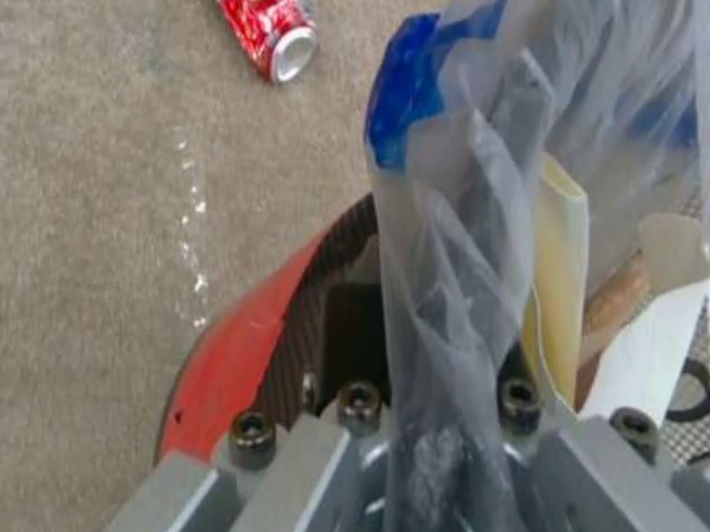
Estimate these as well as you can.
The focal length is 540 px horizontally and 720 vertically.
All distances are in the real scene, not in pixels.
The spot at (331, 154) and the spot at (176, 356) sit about 0.219 m from each other.
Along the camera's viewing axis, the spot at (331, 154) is 0.549 m out.
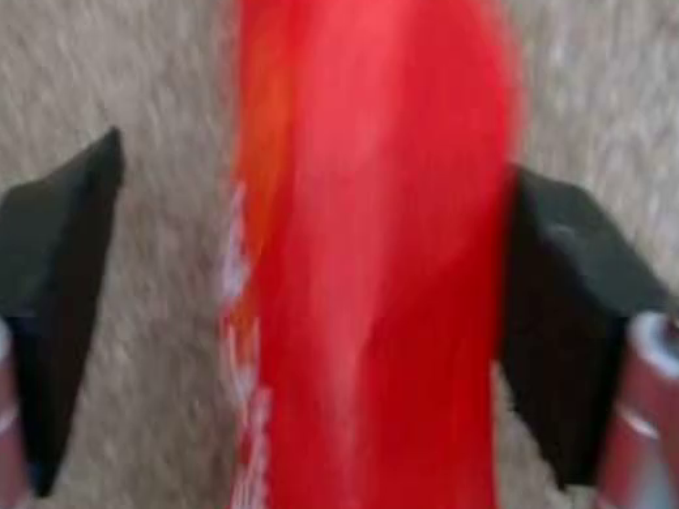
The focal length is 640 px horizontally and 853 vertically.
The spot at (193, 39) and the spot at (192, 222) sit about 0.031 m from each other.
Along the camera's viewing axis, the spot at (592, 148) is 0.152 m out.
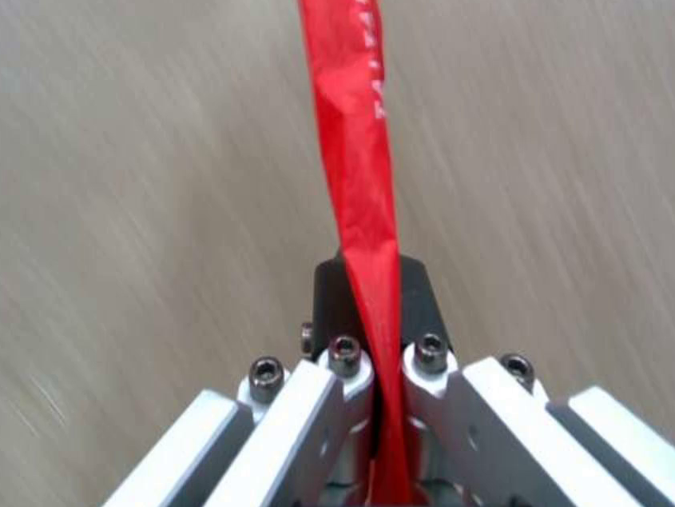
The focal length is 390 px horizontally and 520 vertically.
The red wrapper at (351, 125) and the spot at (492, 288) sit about 0.141 m from each other.
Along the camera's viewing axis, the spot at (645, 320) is 0.199 m out.
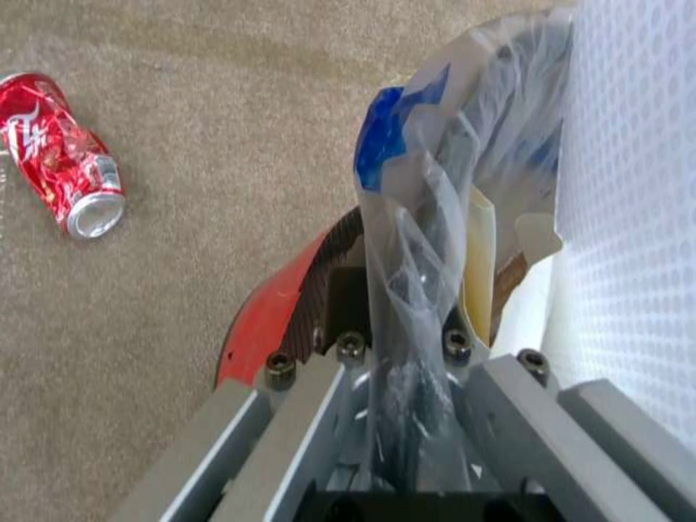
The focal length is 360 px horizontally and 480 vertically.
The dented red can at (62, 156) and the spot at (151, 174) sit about 0.083 m from each other.
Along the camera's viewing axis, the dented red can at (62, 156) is 0.348 m out.
